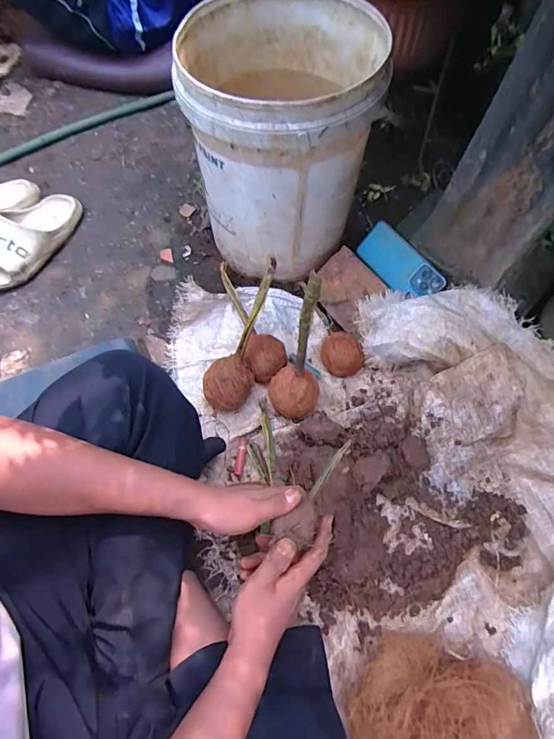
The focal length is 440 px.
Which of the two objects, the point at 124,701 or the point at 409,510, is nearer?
the point at 124,701

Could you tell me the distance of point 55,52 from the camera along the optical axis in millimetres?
1161

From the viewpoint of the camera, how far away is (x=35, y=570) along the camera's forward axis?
0.443 metres

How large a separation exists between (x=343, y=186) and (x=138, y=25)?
74.6 cm

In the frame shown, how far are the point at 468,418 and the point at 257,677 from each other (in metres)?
0.471

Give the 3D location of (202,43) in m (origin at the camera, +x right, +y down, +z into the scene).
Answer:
(-0.117, -0.508, 0.682)

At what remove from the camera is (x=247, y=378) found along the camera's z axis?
694 mm

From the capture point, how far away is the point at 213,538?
24.89 inches

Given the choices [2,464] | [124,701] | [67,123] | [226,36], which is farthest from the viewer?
[67,123]

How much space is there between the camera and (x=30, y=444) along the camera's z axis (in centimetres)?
39.6

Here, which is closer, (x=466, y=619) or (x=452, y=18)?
(x=466, y=619)

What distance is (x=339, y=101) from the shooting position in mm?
562

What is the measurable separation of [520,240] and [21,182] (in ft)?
3.175

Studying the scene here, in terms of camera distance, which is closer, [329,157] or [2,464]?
[2,464]

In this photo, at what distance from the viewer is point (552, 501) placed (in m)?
0.662

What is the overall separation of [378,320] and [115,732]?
0.624 m

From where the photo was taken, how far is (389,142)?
108.4 cm

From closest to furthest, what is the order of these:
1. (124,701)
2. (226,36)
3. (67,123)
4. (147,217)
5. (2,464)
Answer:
(2,464) < (124,701) < (226,36) < (147,217) < (67,123)

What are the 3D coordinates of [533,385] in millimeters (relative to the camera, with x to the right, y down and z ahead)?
(370, 24, 646)

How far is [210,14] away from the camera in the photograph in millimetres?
670

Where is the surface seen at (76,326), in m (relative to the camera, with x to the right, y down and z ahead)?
(-0.380, -0.081, 0.808)

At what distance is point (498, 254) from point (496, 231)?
3.7 cm

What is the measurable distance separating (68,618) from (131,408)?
9.03 inches
